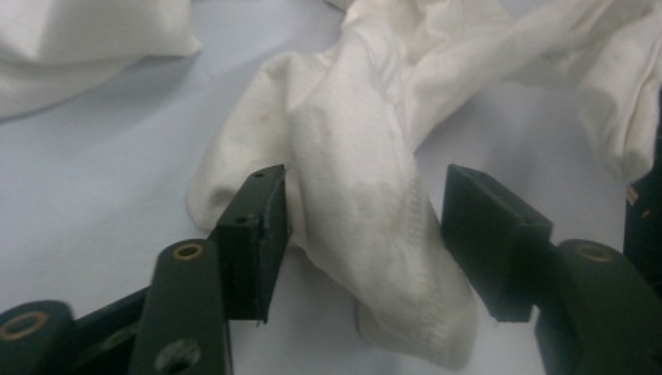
depth to the spot at pixel x=274, y=16 = 16.8 centimeters
distant one of the spot at pixel x=174, y=96, the cloth seen at x=352, y=157 = the spot at pixel x=174, y=96
the spot at pixel x=542, y=257/the spot at pixel x=295, y=24 farther from lens = the spot at pixel x=295, y=24
estimated 3D distance, the spot at pixel x=470, y=272 to the cloth seen at x=352, y=157 = 4.3 centimeters
the spot at pixel x=227, y=283 distance from viewpoint = 7.2 centimeters
the spot at pixel x=470, y=272 distance from viewpoint = 8.7 centimeters
the spot at pixel x=398, y=194 z-depth = 8.7 centimeters
